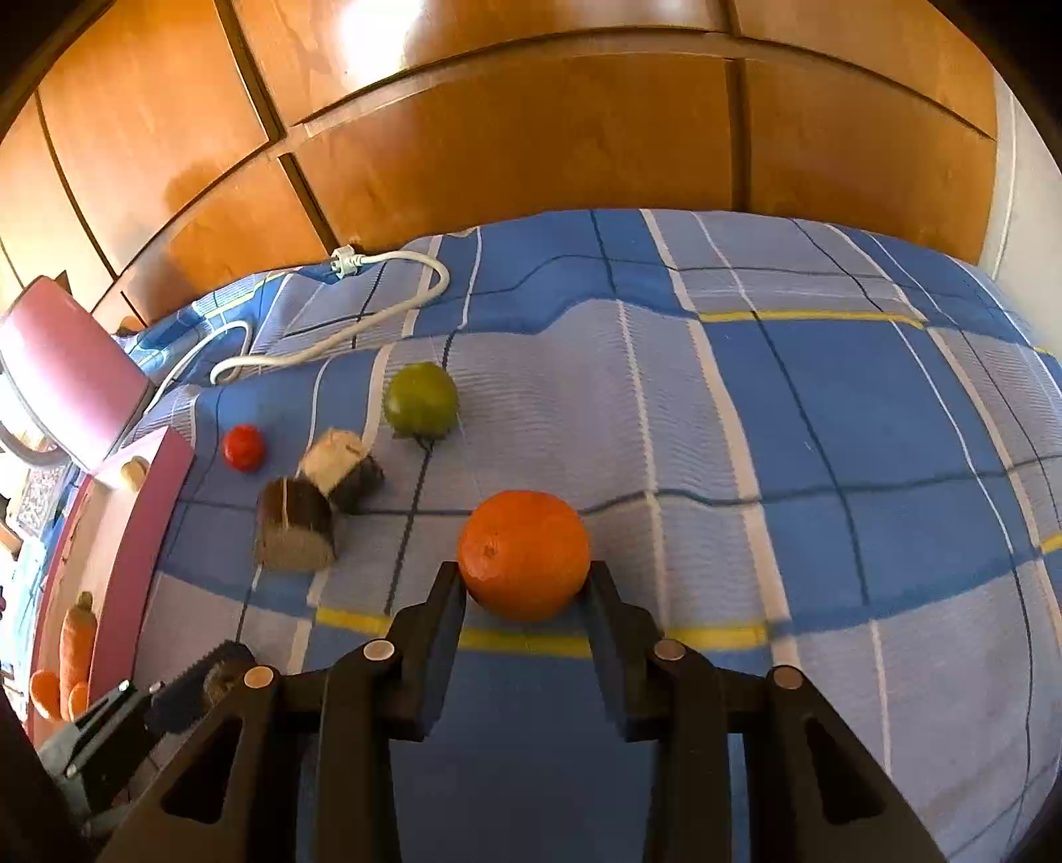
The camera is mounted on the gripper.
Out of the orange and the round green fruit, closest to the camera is the orange.
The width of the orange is 36mm.
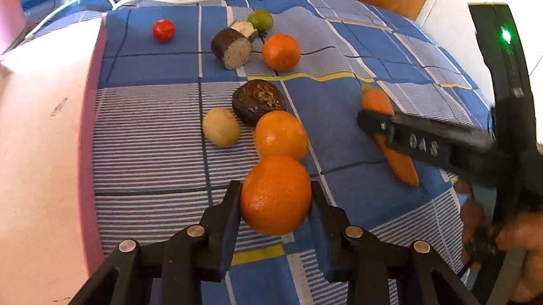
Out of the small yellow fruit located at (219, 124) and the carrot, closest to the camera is the small yellow fruit.
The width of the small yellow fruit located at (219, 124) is 29mm.
